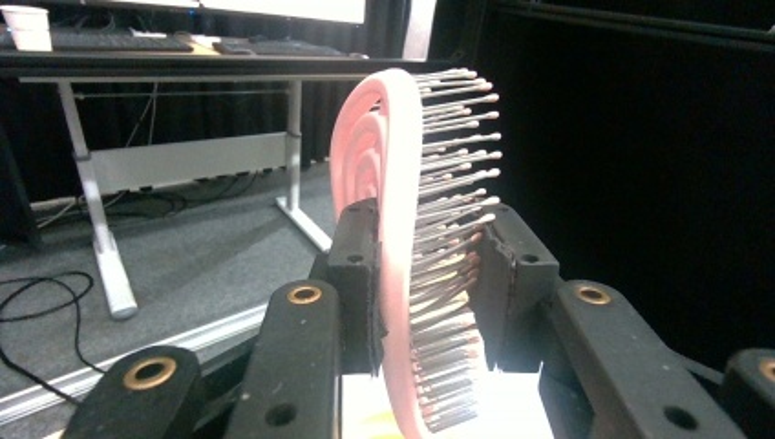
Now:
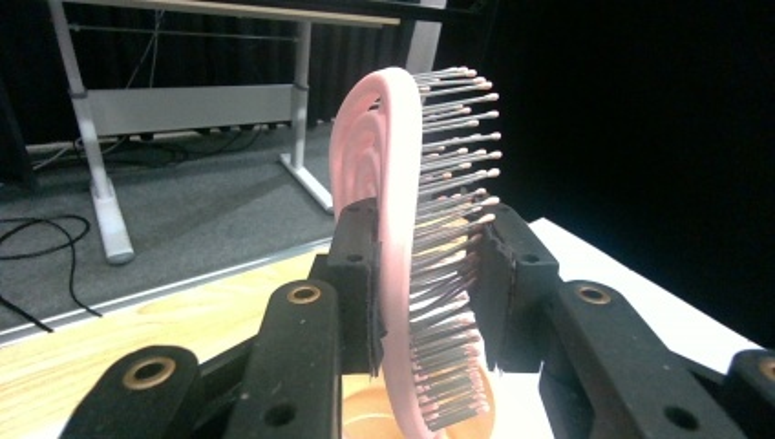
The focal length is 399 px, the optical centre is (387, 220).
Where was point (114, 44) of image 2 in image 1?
[114, 105]
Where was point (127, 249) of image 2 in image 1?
[130, 303]
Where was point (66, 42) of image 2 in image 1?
[72, 110]
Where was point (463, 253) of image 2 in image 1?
moved
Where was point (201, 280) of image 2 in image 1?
[204, 330]
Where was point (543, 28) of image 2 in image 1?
[518, 74]
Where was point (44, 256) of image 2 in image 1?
[49, 315]
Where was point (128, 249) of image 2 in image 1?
[132, 303]
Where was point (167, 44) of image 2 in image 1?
[165, 104]
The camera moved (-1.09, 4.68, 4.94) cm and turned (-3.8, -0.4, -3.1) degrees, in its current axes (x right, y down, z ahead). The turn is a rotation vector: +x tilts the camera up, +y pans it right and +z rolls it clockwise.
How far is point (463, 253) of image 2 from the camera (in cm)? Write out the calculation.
Same point in image 1: it moved, so can't triangulate
Estimated depth ~ 9.8 cm
